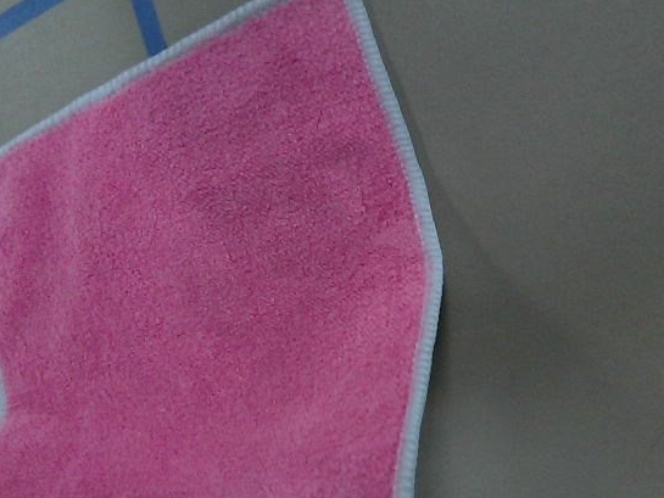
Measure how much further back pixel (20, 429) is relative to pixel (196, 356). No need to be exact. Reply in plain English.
Around 0.04 m deeper.
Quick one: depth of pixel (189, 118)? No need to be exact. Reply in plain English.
Close to 0.25 m.
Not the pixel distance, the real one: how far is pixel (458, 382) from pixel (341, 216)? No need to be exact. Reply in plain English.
Best guess: 0.08 m.
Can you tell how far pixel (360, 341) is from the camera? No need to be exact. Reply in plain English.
The camera is 0.22 m from pixel (360, 341).
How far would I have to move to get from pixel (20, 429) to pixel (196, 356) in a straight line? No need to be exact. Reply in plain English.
~0.12 m
